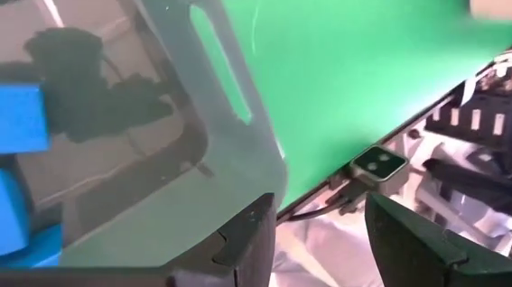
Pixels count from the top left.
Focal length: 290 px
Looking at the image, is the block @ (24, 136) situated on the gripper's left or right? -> left
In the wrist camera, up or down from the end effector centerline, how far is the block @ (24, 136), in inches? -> 0.8 up
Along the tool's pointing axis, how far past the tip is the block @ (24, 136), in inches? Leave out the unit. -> 1.1
